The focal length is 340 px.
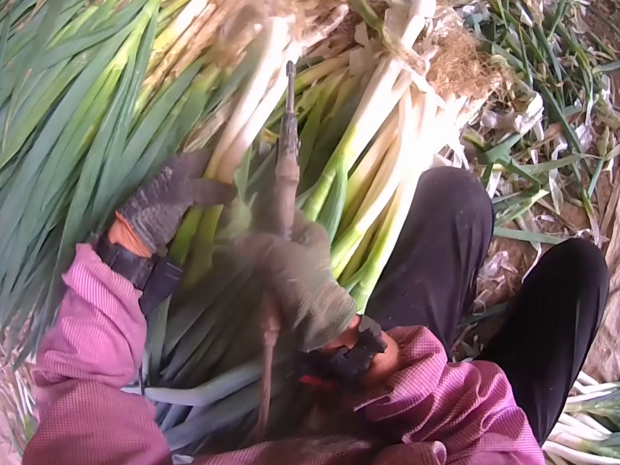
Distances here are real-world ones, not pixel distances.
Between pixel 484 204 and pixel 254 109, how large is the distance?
315mm

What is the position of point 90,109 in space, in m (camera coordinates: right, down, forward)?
(-0.288, -0.162, 0.364)

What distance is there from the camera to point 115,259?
30.3 centimetres

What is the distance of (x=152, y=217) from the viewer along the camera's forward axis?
1.037 feet

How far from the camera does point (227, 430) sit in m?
0.358

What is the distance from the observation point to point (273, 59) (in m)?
0.361

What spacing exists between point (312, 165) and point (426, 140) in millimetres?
180

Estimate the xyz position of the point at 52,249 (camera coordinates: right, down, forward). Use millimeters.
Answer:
(-405, 35, 431)

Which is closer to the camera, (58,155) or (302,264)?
(302,264)

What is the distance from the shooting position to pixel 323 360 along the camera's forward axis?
290mm

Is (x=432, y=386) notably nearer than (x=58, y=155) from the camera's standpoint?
Yes

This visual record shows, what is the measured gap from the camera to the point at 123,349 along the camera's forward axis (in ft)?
1.038

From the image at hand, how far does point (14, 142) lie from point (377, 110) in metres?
0.484

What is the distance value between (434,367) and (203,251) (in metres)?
0.288

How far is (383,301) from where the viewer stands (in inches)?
15.37

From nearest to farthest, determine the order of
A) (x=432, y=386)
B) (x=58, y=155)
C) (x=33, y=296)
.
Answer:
(x=432, y=386) < (x=58, y=155) < (x=33, y=296)

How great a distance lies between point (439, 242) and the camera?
1.273 feet

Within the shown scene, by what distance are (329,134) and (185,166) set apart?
0.246 metres

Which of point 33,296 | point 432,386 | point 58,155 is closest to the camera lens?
point 432,386

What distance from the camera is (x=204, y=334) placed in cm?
39.9

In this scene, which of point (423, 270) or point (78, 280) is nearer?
point (78, 280)

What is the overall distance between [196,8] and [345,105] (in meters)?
0.277

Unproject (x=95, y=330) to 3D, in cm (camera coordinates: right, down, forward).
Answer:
(-21.3, 10.5, 29.0)
